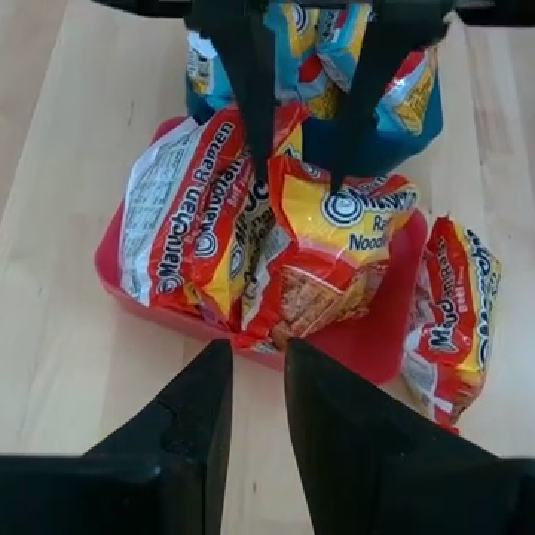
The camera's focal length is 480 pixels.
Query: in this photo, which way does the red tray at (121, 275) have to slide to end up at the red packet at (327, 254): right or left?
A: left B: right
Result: B
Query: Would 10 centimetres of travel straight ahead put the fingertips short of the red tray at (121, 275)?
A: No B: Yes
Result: B
